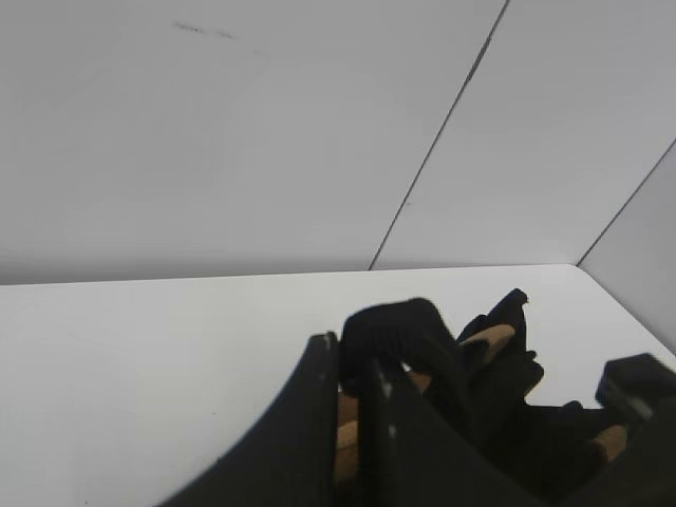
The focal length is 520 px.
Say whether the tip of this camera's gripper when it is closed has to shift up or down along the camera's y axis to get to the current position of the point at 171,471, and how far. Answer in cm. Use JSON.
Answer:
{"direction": "down", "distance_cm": 12.5}

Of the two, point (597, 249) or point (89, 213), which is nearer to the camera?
point (89, 213)

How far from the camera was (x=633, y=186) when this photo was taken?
2.468 feet

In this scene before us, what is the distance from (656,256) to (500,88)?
38.5 centimetres

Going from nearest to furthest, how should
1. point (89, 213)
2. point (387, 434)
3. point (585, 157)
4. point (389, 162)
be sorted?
point (387, 434), point (89, 213), point (389, 162), point (585, 157)

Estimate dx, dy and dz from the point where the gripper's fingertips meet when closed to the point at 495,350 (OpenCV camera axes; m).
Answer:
(0.085, 0.032, 0.169)

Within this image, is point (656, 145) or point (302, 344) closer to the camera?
point (302, 344)

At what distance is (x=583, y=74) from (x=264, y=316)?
1.403 feet

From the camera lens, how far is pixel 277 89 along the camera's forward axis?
44.3 centimetres

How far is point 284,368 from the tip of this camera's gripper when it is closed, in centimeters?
34.5

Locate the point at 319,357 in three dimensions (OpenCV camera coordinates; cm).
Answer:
(-0.4, 2.4, 10.3)

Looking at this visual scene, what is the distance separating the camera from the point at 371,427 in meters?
0.09

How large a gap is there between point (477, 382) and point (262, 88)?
295 millimetres

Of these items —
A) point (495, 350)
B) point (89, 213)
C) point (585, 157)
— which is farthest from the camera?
point (585, 157)

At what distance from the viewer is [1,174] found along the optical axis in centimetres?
39.8

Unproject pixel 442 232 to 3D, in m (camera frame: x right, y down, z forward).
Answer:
(0.132, -0.004, 0.657)

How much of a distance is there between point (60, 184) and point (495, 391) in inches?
14.24

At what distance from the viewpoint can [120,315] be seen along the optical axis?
439 mm

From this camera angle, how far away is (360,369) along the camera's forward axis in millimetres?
102

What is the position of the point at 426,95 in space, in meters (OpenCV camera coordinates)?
(0.086, -0.137, 0.509)

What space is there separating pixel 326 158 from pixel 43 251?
0.27m

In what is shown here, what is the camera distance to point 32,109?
37.6 cm

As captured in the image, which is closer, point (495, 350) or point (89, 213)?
point (495, 350)

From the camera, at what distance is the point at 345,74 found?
1.507 ft

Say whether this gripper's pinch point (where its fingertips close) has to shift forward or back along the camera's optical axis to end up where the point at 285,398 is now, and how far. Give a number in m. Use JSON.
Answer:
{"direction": "back", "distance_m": 0.032}

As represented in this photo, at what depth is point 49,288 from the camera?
0.44m

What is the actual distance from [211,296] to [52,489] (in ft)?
0.68
